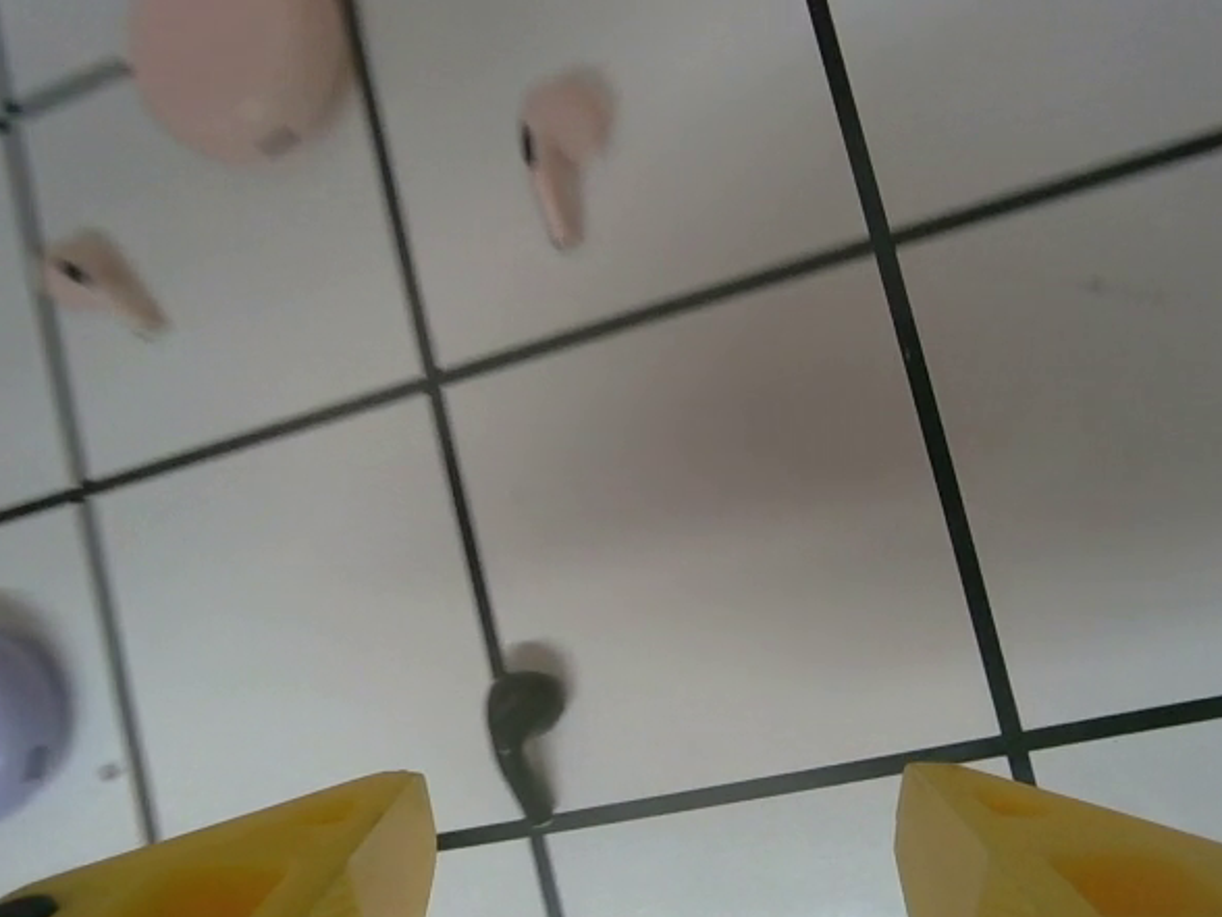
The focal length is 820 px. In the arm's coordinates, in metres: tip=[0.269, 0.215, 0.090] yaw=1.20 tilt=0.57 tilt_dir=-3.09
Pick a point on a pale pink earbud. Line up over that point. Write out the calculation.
Pale pink earbud: at (570, 109)
Going straight down, the gripper lands at: (756, 695)
Gap right in the image ≈ -0.033 m
Gap up in the image ≈ 0.121 m
Image right, in the arm's axes = (cos(yaw), sin(yaw)) = (cos(1.20), sin(1.20)) = (0.362, 0.932)
Image up, in the arm's axes = (-sin(yaw), cos(yaw)) = (-0.932, 0.362)
Move = gap right · image right + gap up · image up = -0.033 · (0.362, 0.932) + 0.121 · (-0.932, 0.362) = (-0.125, 0.013) m
Target = tip + move = (0.269, 0.215) + (-0.125, 0.013) = (0.144, 0.228) m
Length of the move = √((-0.125)² + 0.013²) = 0.126 m
Lined up to begin with (within 0.02 m)? 0.126 ≥ 0.02, so no
